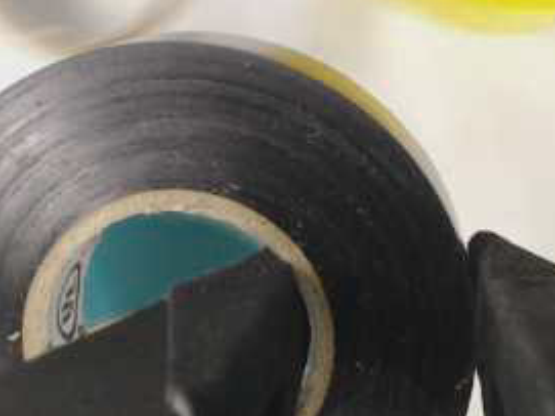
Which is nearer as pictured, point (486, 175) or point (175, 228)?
point (175, 228)

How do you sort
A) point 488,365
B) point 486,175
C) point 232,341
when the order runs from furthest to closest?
point 486,175 > point 488,365 > point 232,341

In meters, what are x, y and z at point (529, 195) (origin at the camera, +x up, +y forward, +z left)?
(0.002, 0.243, -0.046)

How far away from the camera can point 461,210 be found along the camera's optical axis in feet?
0.792

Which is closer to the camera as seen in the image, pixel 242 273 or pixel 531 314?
pixel 531 314

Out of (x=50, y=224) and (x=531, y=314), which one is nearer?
(x=531, y=314)

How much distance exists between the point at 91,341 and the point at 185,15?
11.4 centimetres

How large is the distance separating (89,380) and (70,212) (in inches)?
1.67

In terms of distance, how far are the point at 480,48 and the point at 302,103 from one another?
0.361 feet

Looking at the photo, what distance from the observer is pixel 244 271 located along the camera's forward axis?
0.139 metres

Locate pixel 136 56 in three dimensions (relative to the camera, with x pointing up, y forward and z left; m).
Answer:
(0.016, 0.142, 0.015)

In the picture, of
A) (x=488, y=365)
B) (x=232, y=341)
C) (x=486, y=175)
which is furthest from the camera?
(x=486, y=175)

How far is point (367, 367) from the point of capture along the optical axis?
0.145 meters

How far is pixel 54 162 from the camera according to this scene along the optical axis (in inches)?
5.65

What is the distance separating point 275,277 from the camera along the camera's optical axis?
0.133 m

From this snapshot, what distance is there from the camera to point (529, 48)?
24.5 cm

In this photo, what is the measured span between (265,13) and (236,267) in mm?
88

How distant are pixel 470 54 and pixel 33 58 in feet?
0.259

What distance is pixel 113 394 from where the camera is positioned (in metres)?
0.101

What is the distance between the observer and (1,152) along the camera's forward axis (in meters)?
0.144

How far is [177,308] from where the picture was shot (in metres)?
0.124

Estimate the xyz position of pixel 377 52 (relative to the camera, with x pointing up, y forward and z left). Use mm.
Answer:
(28, 241, -18)
